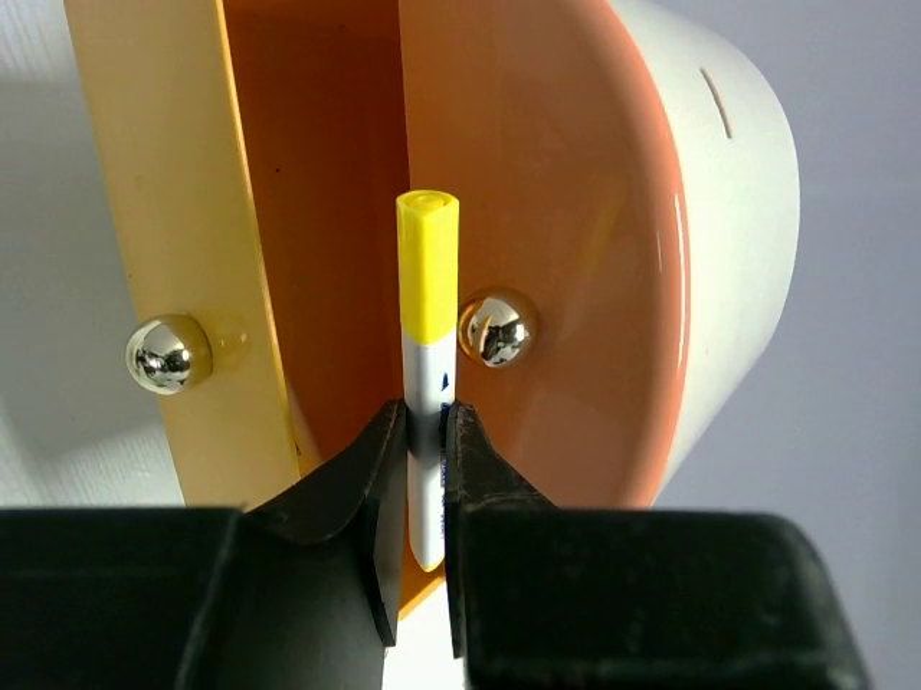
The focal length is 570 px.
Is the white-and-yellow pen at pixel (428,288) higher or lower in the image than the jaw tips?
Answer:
Higher.
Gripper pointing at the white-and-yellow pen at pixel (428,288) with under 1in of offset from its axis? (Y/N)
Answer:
N.
